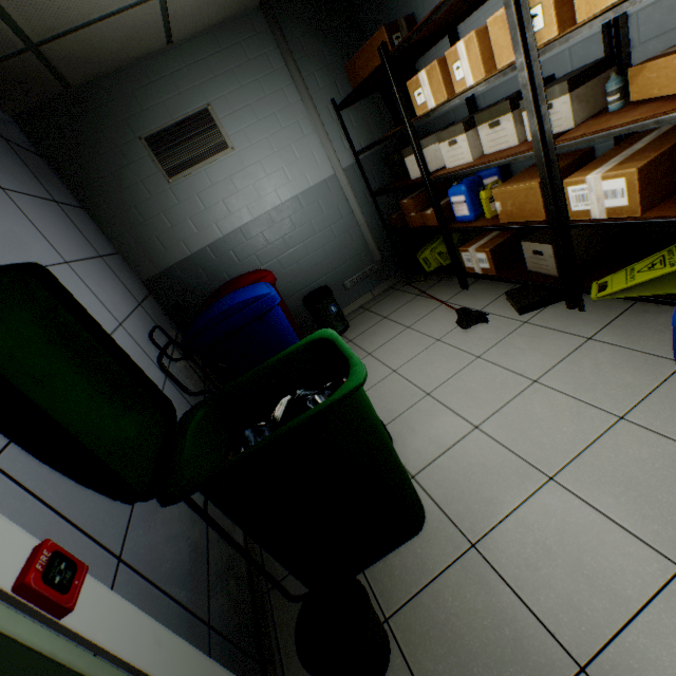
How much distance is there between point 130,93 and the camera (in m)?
3.21

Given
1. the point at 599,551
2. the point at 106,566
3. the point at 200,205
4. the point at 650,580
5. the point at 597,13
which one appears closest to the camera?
the point at 106,566

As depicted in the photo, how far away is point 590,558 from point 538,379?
1.07 m

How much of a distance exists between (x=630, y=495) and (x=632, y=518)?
10 centimetres

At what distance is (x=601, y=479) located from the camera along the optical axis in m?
1.54

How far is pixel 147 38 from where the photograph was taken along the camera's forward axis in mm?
2941

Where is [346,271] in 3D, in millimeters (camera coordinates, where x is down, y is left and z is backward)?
(-871, -118, -4457)

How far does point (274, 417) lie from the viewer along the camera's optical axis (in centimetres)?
172

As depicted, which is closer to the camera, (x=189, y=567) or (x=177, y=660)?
(x=177, y=660)

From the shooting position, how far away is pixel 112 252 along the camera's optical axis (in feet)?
10.8

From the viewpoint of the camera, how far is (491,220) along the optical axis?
2.89 metres

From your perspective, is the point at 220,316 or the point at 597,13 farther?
the point at 220,316

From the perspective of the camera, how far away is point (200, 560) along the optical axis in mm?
1518

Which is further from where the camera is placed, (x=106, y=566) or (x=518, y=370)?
(x=518, y=370)

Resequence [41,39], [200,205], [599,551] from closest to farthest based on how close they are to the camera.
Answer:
[599,551] → [41,39] → [200,205]

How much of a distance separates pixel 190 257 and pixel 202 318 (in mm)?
1387

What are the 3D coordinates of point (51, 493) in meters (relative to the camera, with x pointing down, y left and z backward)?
(0.47, 0.87, -1.02)

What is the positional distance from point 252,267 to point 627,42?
352 cm

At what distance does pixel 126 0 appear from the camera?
2424 millimetres

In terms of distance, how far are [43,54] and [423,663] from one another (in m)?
4.37

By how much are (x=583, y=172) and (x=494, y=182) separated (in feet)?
2.80

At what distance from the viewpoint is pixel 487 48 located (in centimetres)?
215

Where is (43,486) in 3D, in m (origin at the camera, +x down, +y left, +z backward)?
(0.45, 0.88, -1.02)
